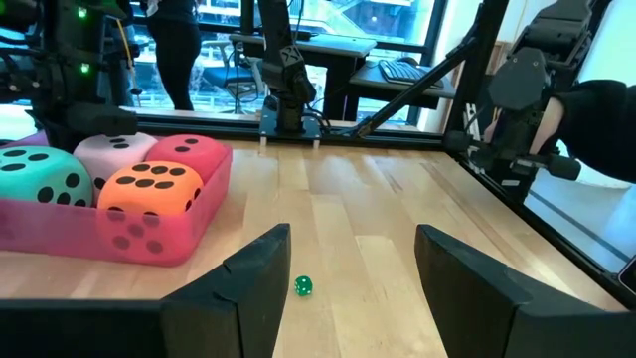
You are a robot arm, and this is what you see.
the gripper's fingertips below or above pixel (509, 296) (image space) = Above.
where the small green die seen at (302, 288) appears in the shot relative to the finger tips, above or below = Below.
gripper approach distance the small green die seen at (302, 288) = 16.9 cm.
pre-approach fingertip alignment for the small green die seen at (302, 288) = 2.9 cm to the left; 15.5 cm down.
